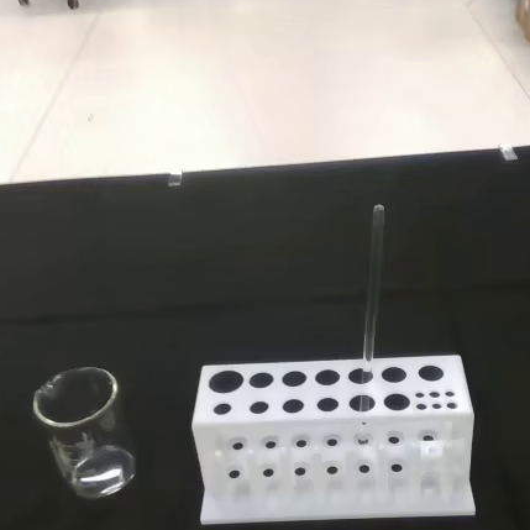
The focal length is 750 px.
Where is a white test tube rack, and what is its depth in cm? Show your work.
Pixel: (336, 437)
Edges: (194, 441), (472, 432)
Size in pixels = √((472 - 194)² + (441 - 432)²) = 278 px
Actual size ≈ 22.8 cm
Depth = focal length · actual size / size in pixels = 750 · 22.8 / 278 = 61.5 cm
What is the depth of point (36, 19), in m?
3.99
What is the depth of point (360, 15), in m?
3.79
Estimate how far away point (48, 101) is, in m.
3.12
